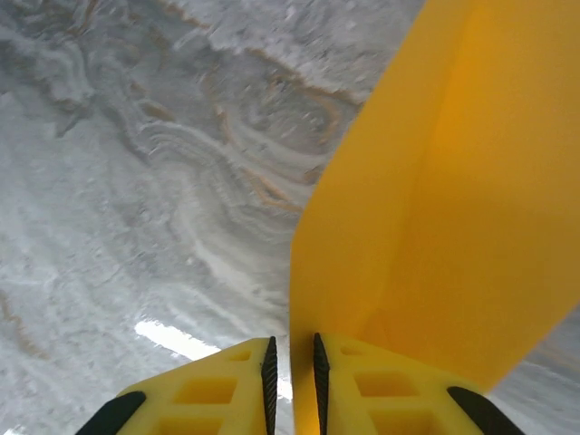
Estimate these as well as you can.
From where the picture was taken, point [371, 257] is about 12.3 cm away.
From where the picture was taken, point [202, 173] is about 13.0 cm away.
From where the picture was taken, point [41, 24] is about 13.9 cm away.
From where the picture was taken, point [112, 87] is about 13.5 cm away.
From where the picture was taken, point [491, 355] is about 11.7 cm away.
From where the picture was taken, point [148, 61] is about 13.3 cm away.
